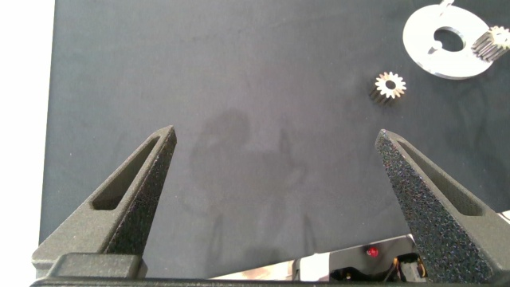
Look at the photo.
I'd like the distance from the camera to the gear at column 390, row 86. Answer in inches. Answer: 14.4 inches
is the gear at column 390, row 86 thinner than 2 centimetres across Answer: no
